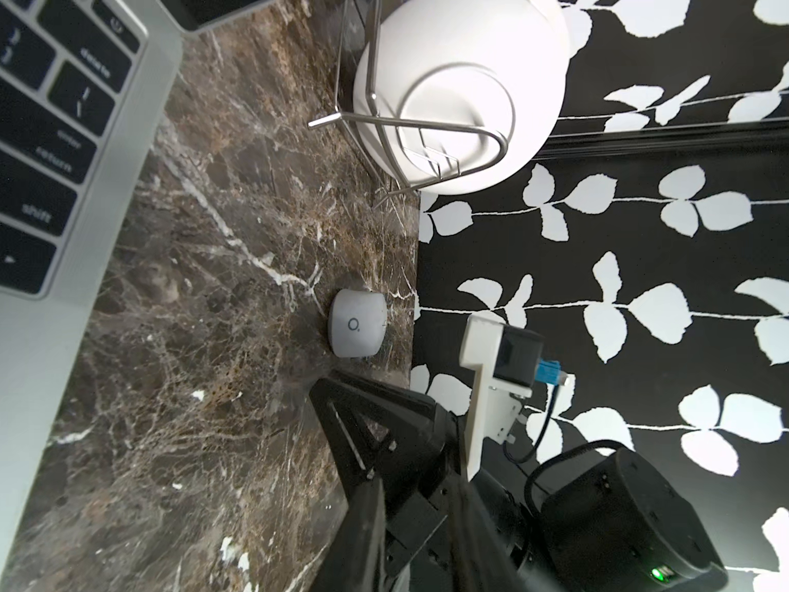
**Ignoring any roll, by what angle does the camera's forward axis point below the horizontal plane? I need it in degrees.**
16

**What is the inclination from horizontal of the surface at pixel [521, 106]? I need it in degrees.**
73

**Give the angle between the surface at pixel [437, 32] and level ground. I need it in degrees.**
87

